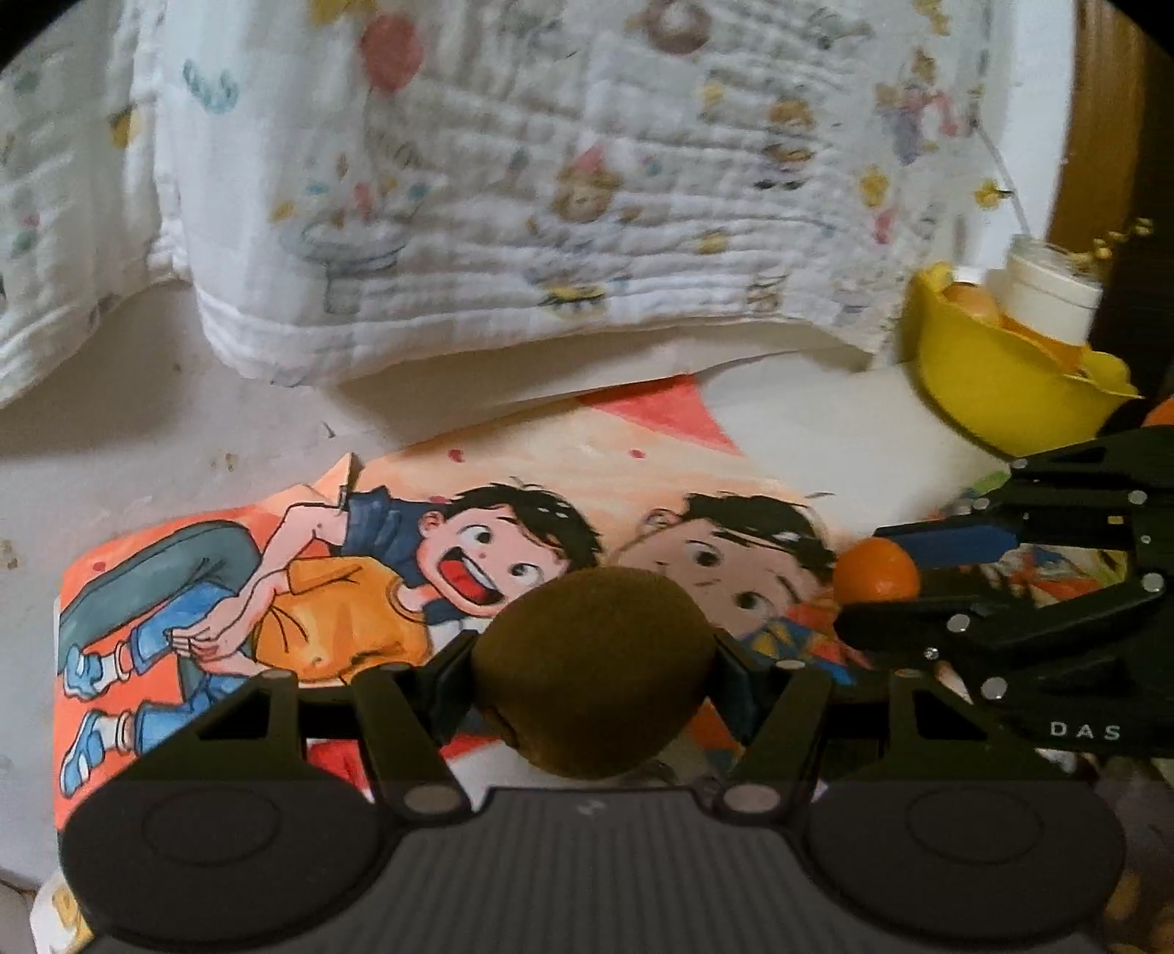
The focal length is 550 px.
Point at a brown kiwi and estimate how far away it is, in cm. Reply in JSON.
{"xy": [593, 671], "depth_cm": 11.8}
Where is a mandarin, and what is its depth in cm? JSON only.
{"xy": [877, 572], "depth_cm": 16.6}
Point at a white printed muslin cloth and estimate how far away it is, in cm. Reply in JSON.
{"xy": [558, 183], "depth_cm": 18.0}
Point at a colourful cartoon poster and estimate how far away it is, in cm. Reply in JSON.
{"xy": [410, 557], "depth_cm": 22.4}
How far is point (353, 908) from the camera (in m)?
0.037
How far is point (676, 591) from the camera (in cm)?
13.8
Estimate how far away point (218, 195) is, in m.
0.098
